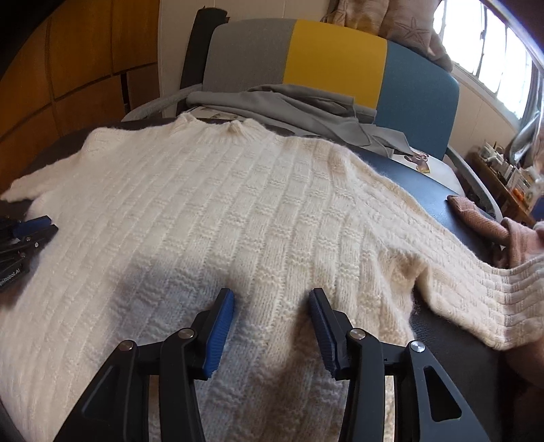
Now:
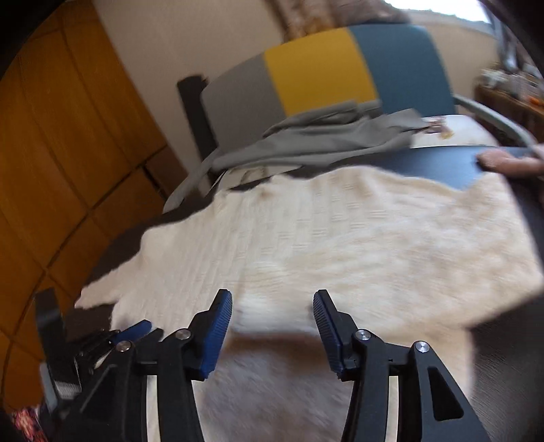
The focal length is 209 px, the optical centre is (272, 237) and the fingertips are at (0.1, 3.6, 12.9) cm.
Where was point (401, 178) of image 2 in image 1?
[376, 174]
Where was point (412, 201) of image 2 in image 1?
[381, 198]
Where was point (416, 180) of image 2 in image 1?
[391, 183]
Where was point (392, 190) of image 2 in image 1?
[363, 179]
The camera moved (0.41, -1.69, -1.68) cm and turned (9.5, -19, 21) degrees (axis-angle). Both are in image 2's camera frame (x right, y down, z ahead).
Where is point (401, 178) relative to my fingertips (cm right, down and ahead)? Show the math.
Same point in image 1: (376, 174)
Lens distortion: too large to triangulate
Depth ≈ 20.8 cm
Right of the camera ≈ 15.4 cm
Down from the camera ≈ -7.0 cm
From the fingertips = (right, down, depth) - fingertips = (15.4, -7.0, 20.8) - (0.1, 3.6, 12.9) = (15.3, -10.6, 7.9) cm
Between the fingers? no
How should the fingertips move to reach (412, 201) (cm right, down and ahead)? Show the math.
Same point in image 1: (381, 198)
Lens distortion: too large to triangulate
Depth ≈ 18.0 cm
Right of the camera ≈ 14.7 cm
Down from the camera ≈ -3.8 cm
From the fingertips = (right, down, depth) - fingertips = (14.7, -3.8, 18.0) - (0.1, 3.6, 12.9) = (14.6, -7.4, 5.1) cm
Between the fingers? no
